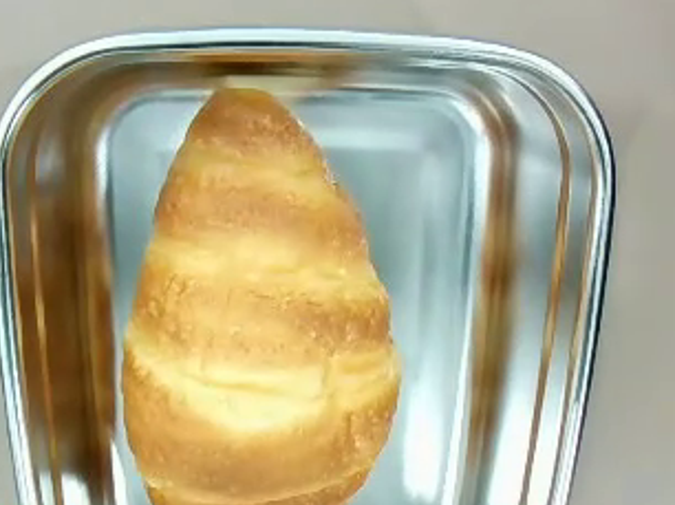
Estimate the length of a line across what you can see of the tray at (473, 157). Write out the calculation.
Real size ≈ 13.0 cm
Edges: (5, 387), (585, 387)
Apparent size = 585 − 5 = 580 px
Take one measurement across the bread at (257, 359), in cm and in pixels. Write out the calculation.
Real size ≈ 6.4 cm
Edges: (129, 329), (395, 393)
Apparent size = √((395 − 129)² + (393 − 329)²) = 274 px
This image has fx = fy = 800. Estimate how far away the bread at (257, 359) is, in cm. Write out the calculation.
Distance from the camera = focal length × real size / apparent size = 800 × 6.4 / 274 = 18.7 cm
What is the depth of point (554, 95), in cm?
15.3
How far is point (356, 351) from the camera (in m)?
0.18
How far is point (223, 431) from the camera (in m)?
0.17
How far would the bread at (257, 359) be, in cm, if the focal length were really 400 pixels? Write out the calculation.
Distance from the camera = focal length × real size / apparent size = 400 × 6.4 / 274 = 9.3 cm
